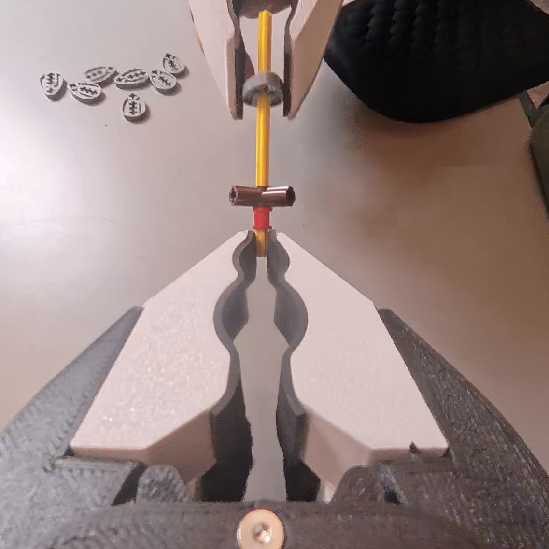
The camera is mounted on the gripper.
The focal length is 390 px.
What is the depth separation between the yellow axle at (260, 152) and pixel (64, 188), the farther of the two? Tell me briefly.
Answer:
Pixel (64, 188) is farther by 8.1 cm.
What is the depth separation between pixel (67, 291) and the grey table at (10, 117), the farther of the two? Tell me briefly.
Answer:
The grey table at (10, 117) is farther by 5.1 cm.
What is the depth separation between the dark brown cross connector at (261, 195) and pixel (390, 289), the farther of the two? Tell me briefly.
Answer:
Pixel (390, 289) is farther by 6.6 cm.
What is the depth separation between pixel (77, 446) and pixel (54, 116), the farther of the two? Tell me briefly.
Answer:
Pixel (54, 116) is farther by 18.0 cm.
